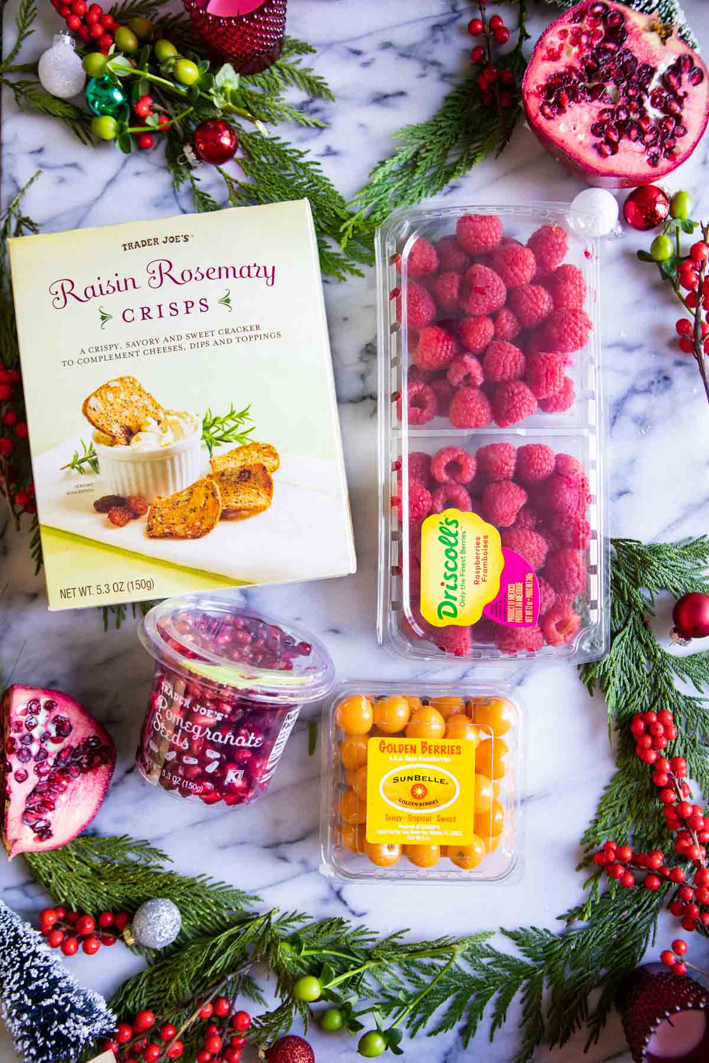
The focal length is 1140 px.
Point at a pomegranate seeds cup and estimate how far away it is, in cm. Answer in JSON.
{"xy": [223, 695], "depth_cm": 54.9}
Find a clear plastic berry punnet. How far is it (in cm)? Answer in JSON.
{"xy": [539, 426], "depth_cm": 57.9}
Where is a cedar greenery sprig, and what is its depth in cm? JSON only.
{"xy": [134, 881], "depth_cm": 60.5}
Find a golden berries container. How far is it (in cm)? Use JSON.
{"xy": [420, 782], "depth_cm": 57.4}
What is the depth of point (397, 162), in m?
0.60
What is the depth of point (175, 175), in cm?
60.9
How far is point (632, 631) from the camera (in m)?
0.61
